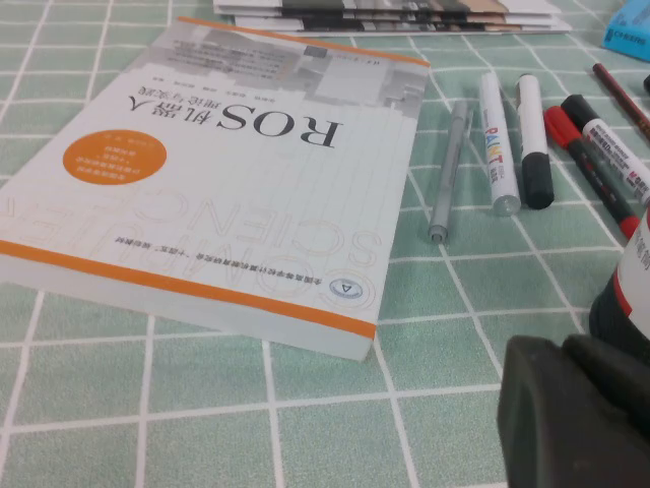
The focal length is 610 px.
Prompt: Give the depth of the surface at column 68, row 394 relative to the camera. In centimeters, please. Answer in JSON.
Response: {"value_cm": 23.8}

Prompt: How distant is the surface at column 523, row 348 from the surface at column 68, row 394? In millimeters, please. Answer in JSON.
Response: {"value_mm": 189}

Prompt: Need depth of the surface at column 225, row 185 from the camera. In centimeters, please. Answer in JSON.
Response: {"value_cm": 31.5}

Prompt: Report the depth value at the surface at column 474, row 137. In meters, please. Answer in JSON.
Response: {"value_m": 0.400}

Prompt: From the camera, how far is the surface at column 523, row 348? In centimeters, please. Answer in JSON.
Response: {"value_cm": 10.8}

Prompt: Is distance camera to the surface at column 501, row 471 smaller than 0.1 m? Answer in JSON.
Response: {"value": false}

